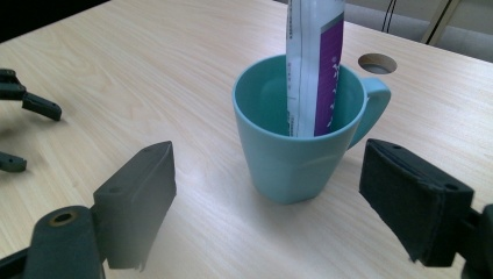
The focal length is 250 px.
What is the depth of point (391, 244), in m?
0.20
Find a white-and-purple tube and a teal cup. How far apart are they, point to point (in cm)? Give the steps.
White-and-purple tube: at (315, 15), depth ~ 15.7 cm
Teal cup: at (293, 163), depth ~ 16.0 cm
Gap in the image plane ~ 9.4 cm
Depth gap = 16.0 - 15.7 = 0.3 cm
Distance = sqrt(gap in the image plane**2 + depth gap**2) = sqrt(9.4**2 + 0.3**2) = 9.4 cm
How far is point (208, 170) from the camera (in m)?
0.25
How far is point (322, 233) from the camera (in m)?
0.20
